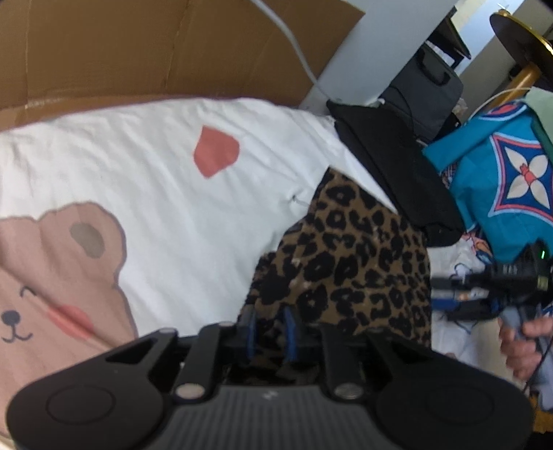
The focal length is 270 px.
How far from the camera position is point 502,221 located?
421mm

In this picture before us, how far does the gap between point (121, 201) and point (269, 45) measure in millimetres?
285

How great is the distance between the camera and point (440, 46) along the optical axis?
25.74 inches

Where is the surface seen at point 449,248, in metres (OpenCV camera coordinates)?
(0.304, 0.034, 0.407)

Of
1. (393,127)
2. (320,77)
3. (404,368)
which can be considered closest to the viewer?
(404,368)

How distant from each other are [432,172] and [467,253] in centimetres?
17.4

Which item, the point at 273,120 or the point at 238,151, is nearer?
the point at 238,151

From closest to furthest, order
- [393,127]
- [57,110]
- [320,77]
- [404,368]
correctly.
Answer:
[404,368], [57,110], [320,77], [393,127]

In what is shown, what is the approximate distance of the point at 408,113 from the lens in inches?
29.04

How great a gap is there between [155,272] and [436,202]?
0.43 metres

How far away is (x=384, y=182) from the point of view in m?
0.38

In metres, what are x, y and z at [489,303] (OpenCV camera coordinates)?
(0.235, 0.079, 0.221)

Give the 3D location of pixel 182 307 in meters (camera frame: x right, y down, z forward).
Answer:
(-0.066, 0.057, 0.179)

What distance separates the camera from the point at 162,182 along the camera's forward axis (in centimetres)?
23.3

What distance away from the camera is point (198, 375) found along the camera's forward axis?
0.06m

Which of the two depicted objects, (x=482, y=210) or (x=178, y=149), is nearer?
(x=178, y=149)

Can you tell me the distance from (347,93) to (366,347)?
489mm

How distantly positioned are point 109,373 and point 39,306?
0.13 metres

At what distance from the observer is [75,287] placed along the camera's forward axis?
5.69 inches

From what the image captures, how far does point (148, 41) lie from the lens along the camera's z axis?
0.26 m

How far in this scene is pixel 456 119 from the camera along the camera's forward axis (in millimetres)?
984

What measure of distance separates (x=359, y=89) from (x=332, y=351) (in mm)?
508

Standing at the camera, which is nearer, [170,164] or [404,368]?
[404,368]
